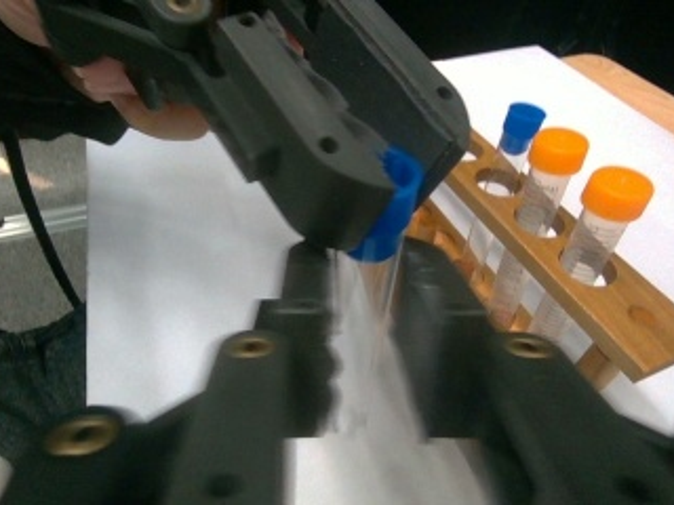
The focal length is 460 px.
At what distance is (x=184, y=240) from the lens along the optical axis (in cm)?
31.5

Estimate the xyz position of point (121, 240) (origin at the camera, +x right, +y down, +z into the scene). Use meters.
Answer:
(-0.151, -0.008, 0.313)

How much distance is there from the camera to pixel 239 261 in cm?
30.3

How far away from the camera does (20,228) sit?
47.87 inches

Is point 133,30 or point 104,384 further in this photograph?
point 104,384

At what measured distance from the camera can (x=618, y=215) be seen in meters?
0.17

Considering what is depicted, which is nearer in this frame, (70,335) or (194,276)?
(194,276)

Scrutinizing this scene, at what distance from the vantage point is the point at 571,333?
10.78 inches

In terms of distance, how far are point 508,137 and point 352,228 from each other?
0.16 metres

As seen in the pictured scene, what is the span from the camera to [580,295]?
0.606 feet

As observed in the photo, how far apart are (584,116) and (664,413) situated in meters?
0.30

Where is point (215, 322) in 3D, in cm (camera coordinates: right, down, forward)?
(-7.2, 4.2, 27.0)

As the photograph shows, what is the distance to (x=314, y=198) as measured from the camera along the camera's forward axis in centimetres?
7.8

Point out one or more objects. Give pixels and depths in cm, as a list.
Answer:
- wooden rack (609, 306): 18.1 cm

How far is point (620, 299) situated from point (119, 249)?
0.29m

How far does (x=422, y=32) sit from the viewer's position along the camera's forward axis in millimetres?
1276

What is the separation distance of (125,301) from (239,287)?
0.07 metres

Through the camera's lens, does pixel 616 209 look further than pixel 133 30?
Yes
